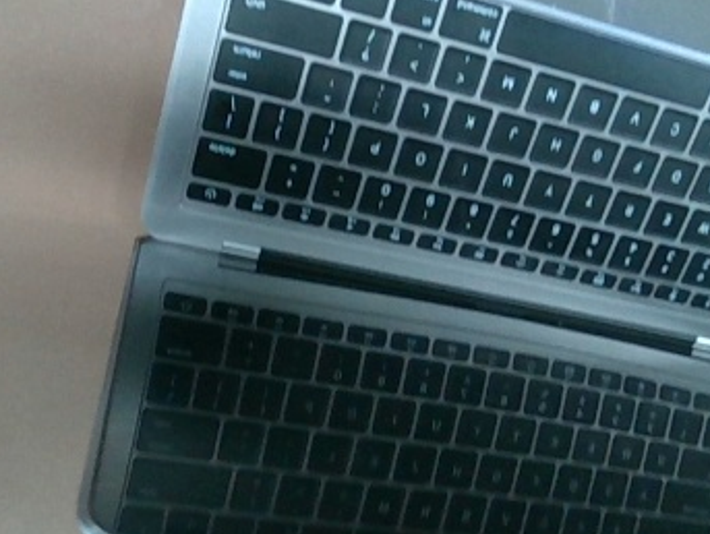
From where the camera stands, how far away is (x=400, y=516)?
199 millimetres

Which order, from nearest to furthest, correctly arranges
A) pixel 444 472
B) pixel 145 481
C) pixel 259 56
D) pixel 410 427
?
pixel 145 481, pixel 444 472, pixel 410 427, pixel 259 56

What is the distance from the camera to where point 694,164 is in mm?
336

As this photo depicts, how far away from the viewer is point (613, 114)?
32.0 centimetres

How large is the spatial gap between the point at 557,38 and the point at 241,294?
0.501 feet

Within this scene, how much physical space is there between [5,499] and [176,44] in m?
0.214

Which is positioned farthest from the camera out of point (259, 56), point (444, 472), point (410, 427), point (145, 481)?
point (259, 56)

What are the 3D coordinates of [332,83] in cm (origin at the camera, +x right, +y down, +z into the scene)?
(-0.9, -6.8, 29.4)

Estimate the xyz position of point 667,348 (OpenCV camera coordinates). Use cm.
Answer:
(14.2, 3.7, 37.4)

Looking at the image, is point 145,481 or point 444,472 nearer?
point 145,481

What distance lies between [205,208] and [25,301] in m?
0.082

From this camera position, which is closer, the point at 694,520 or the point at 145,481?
the point at 145,481

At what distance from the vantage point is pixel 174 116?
0.290m

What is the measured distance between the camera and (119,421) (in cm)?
20.4

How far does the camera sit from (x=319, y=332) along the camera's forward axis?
0.285m

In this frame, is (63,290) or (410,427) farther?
(63,290)

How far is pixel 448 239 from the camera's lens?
329mm

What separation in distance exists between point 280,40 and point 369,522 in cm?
17.2

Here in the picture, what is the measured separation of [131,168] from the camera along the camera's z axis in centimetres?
29.9

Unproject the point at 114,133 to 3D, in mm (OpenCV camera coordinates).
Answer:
(-90, -50, 293)

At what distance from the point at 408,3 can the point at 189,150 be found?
0.096m

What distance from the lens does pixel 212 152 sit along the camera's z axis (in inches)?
11.69

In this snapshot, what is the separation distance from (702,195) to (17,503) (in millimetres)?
324
